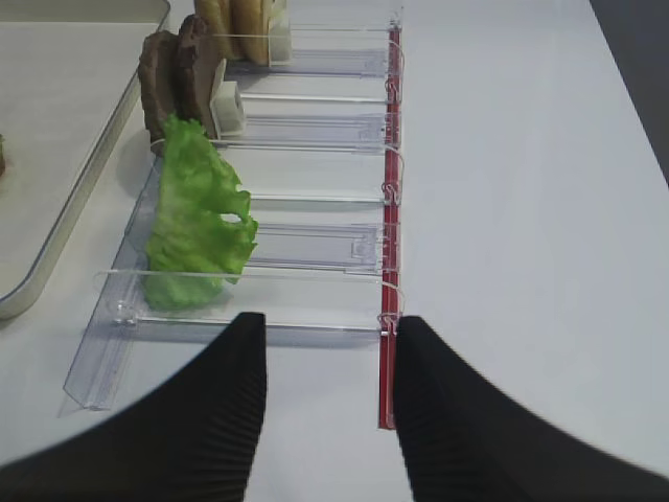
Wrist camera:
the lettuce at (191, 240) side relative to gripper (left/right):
left
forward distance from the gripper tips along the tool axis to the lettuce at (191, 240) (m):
0.176
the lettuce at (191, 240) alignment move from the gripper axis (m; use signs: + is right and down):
[-0.085, 0.045]
